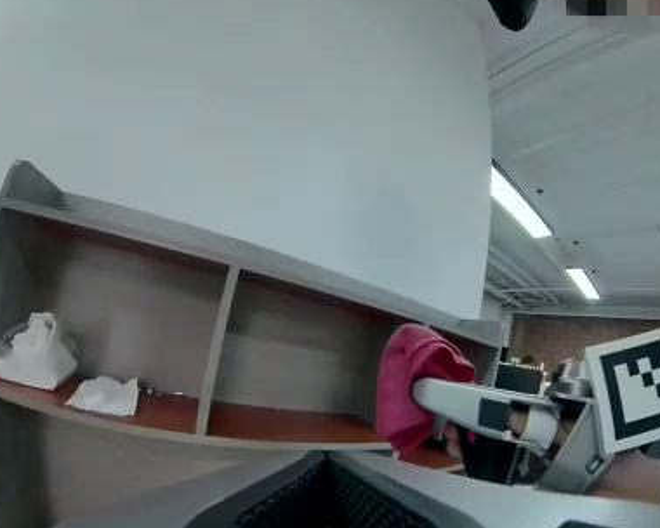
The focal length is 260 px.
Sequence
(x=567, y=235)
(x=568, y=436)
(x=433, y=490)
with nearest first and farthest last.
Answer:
1. (x=433, y=490)
2. (x=568, y=436)
3. (x=567, y=235)

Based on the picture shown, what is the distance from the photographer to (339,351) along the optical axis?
0.48 metres

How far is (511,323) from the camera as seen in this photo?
4.93 meters

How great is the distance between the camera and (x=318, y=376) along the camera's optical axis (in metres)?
0.45

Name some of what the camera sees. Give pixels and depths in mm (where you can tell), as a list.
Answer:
- shelf (125, 250)
- cloth (409, 381): 189 mm

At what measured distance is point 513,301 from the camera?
4.47 meters

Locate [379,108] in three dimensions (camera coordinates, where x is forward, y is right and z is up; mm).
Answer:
(620, 118, 388)

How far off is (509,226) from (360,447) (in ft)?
11.70

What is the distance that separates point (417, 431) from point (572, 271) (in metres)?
4.03

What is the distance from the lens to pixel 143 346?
34.0 cm

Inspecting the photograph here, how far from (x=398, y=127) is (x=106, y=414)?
0.79m

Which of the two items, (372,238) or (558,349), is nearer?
(372,238)

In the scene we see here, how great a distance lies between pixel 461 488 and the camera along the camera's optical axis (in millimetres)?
56

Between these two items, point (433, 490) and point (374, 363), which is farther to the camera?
point (374, 363)

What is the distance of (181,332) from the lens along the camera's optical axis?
369mm

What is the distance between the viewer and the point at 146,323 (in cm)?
34.9

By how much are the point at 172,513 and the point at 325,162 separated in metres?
0.56

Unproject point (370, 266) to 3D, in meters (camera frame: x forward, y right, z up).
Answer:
(0.535, 0.083, -0.004)
